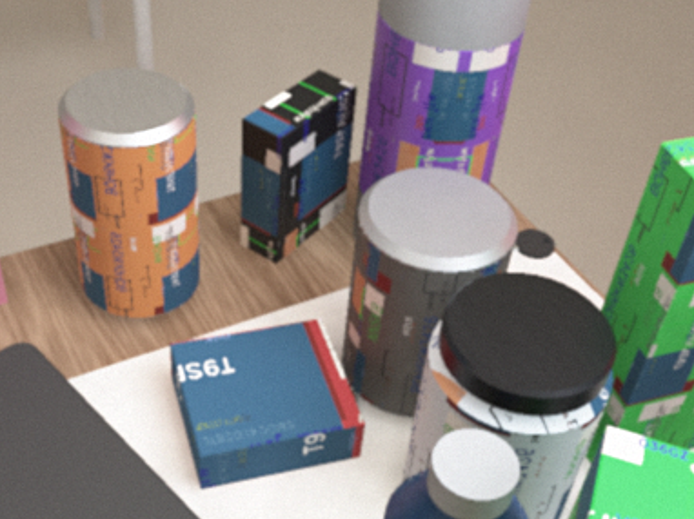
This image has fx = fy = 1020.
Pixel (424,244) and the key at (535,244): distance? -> 0.192 m
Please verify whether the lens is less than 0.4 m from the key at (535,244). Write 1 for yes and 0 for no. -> 0
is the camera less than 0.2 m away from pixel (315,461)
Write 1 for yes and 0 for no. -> 0
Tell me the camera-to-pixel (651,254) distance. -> 0.432 m
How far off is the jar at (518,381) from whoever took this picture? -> 0.391 m
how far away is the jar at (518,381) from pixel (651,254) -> 0.089 m
